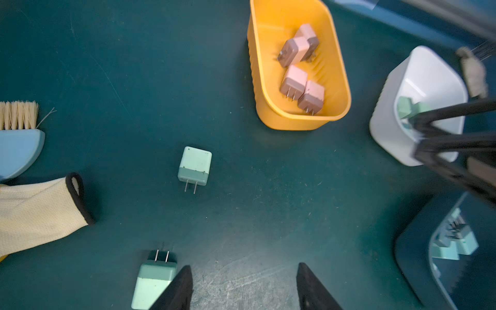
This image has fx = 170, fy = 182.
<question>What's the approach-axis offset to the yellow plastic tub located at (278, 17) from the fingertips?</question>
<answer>37.4 cm.</answer>
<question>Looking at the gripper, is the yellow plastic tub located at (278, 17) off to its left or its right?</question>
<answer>Right.</answer>
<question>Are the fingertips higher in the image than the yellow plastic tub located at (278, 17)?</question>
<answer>No.</answer>
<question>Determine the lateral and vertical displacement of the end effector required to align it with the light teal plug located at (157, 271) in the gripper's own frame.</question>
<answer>Left by 10.5 cm, then down by 11.5 cm.</answer>
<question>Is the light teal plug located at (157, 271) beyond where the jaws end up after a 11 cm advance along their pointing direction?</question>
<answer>No.</answer>
